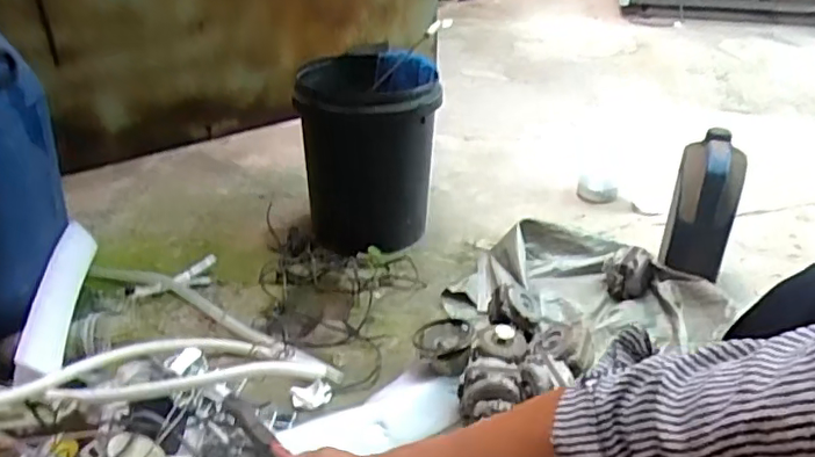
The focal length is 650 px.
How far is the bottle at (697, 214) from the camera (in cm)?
113.9
